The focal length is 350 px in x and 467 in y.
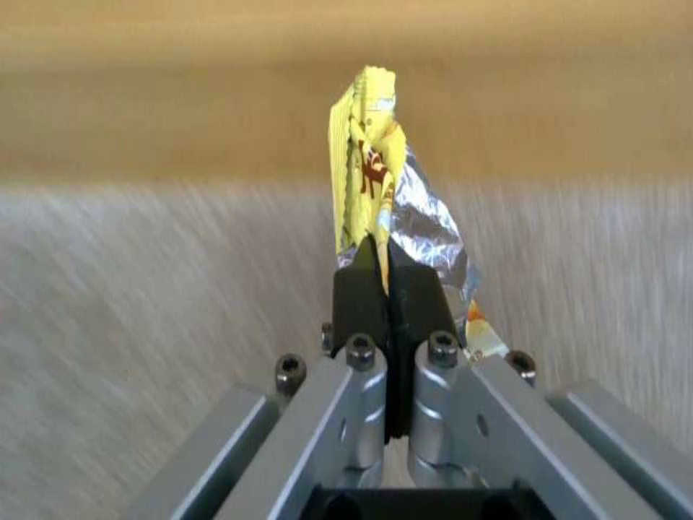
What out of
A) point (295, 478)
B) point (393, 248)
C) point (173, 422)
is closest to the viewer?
point (295, 478)

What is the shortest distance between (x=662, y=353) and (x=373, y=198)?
0.852 feet

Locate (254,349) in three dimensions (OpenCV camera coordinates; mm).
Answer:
(-67, 48, 250)

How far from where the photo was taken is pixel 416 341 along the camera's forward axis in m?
0.098

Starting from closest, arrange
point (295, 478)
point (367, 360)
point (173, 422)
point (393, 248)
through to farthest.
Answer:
1. point (295, 478)
2. point (367, 360)
3. point (393, 248)
4. point (173, 422)

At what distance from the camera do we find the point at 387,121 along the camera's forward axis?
0.446 feet

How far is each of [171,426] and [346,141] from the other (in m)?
0.213

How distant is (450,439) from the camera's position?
0.091 m

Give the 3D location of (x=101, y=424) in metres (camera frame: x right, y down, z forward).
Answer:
(-0.180, 0.090, 0.254)

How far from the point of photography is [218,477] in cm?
6.6

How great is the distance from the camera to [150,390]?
258 mm

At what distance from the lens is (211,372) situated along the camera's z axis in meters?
0.258

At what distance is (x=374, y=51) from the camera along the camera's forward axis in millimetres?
237

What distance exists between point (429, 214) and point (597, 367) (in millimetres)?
200

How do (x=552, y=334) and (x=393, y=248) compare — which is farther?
(x=552, y=334)

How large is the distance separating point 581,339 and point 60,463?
14.98 inches

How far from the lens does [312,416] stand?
0.071 meters

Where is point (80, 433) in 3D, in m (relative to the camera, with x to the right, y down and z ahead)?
(-0.195, 0.095, 0.253)

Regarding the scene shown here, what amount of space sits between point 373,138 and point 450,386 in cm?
7.6

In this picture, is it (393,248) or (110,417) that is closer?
(393,248)

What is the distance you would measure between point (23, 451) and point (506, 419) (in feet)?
1.091

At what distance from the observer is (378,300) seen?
11.1 centimetres

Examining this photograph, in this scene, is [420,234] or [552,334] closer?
[420,234]
